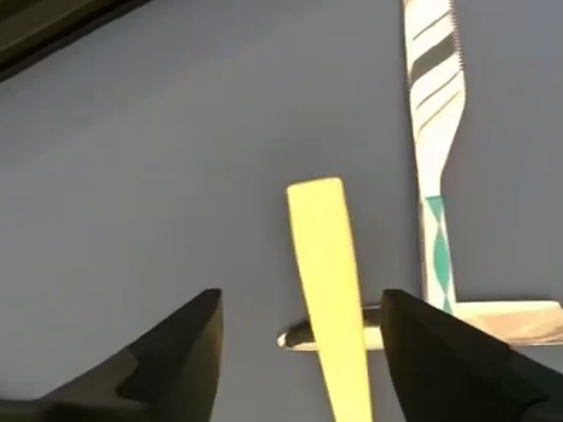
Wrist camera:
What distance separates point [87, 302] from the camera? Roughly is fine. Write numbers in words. Seven inches
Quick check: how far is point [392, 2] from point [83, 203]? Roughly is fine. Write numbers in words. Five inches
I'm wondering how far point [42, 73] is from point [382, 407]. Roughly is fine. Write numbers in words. Seven inches
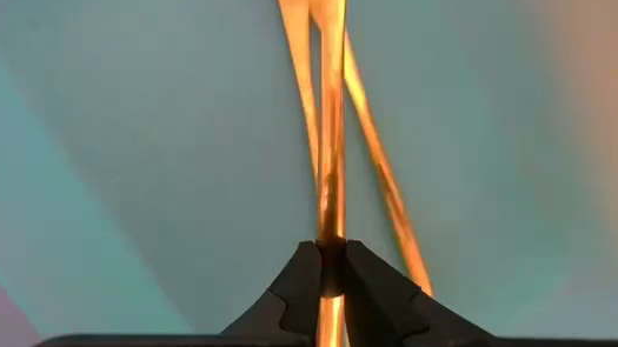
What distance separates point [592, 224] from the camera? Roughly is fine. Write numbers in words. Eight inches
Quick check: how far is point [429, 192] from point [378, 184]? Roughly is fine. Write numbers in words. One inch
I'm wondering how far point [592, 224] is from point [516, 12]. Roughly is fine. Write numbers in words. Four inches
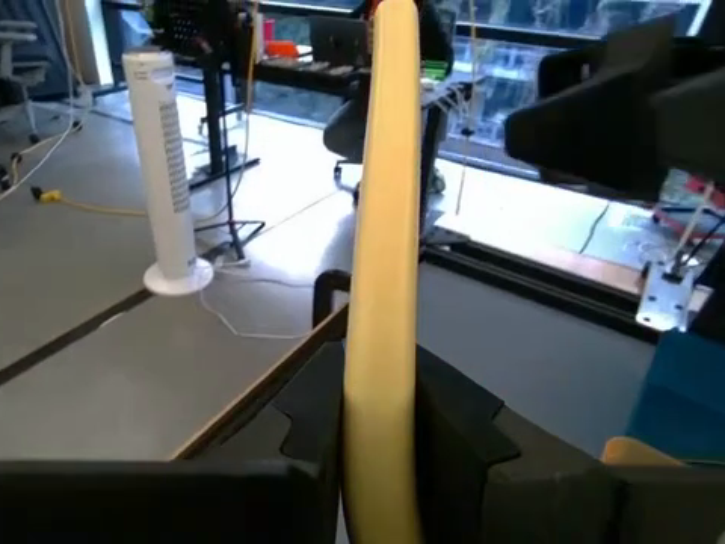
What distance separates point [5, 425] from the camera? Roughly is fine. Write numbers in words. Fifty-three inches
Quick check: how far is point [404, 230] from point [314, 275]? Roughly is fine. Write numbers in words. Eighty-three inches
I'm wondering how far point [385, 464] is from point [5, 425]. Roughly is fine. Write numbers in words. Sixty-eight inches
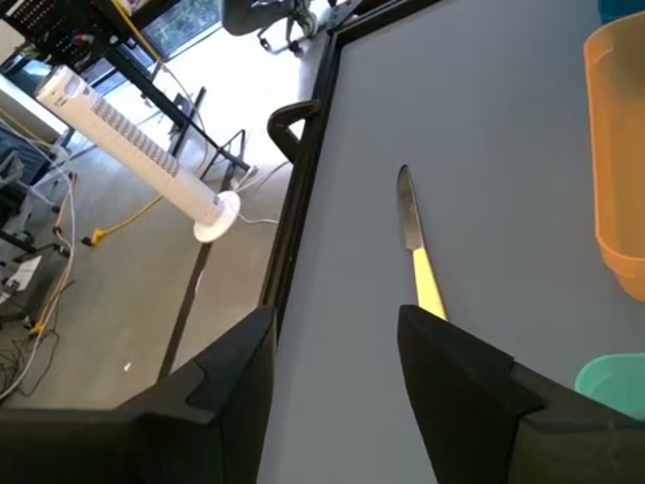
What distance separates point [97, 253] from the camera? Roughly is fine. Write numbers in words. One hundred four inches
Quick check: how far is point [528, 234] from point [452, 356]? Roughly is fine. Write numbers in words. Eleven inches
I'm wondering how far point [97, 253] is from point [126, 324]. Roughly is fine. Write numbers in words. Thirty-two inches
